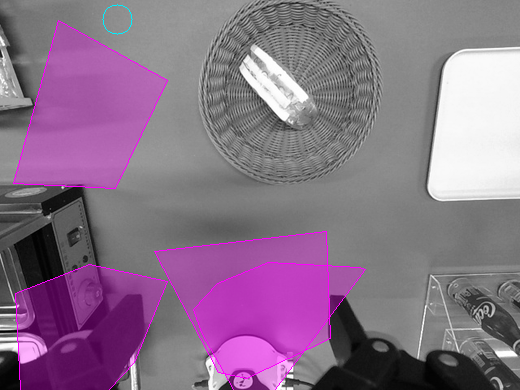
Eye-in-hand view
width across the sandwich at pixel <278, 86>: 5 centimeters
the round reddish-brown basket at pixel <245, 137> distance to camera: 57 centimeters
